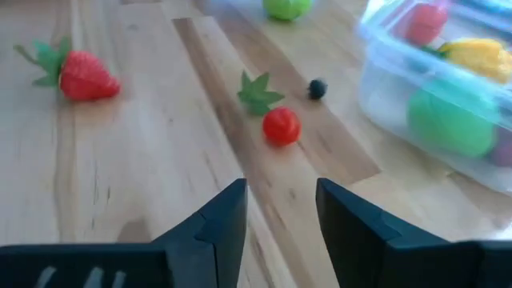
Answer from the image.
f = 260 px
(1) To crop this photo so the strawberry at pixel (x=77, y=72) is cut out but the yellow pepper at pixel (x=481, y=54) stays in, which side should be trimmed: right or left?
Solution: left
(2) Seen from the camera, does reaching the strawberry at pixel (x=77, y=72) from its left put the hand between the yellow pepper at pixel (x=481, y=54) and the strawberry at pixel (x=77, y=72)?
Solution: no
(3) If the arm is centered on the tupperware at pixel (x=440, y=103) and needs to be centered on the small red tomato at pixel (x=282, y=123), does it move right or left in the camera view?
Solution: left
(4) If the gripper was sweeping leftward in the camera view to line up with the tupperware at pixel (x=440, y=103) and stopped now, which describes its error, stopped short or overshot?
Solution: overshot
